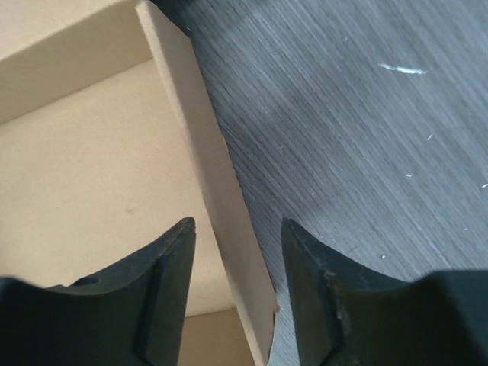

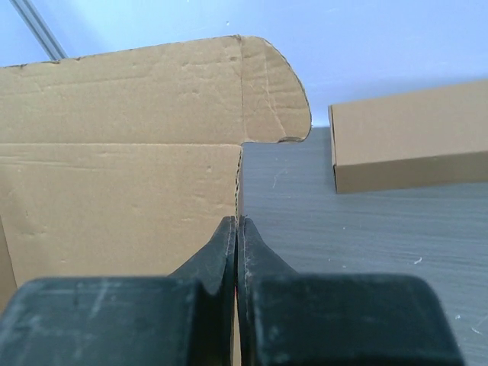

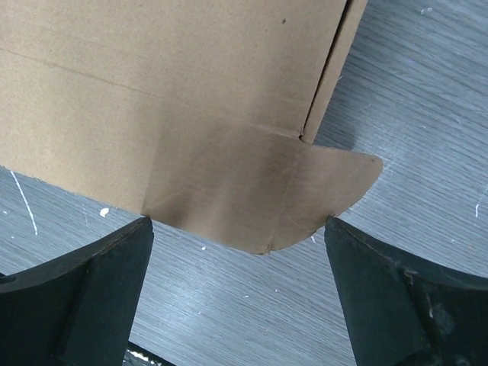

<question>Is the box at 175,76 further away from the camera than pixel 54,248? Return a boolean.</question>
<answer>False</answer>
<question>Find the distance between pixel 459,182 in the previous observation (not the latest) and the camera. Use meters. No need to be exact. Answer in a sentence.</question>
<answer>Seen from the camera, pixel 459,182 in the previous observation (not the latest) lies at a depth of 0.43 m.</answer>
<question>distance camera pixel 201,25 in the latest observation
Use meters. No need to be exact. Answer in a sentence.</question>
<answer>The camera is separated from pixel 201,25 in the latest observation by 0.11 m.</answer>
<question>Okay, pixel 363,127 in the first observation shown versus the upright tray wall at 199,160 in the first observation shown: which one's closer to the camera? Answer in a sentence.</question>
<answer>When pixel 363,127 in the first observation shown and the upright tray wall at 199,160 in the first observation shown are compared by distance to the camera, the closer is the upright tray wall at 199,160 in the first observation shown.</answer>
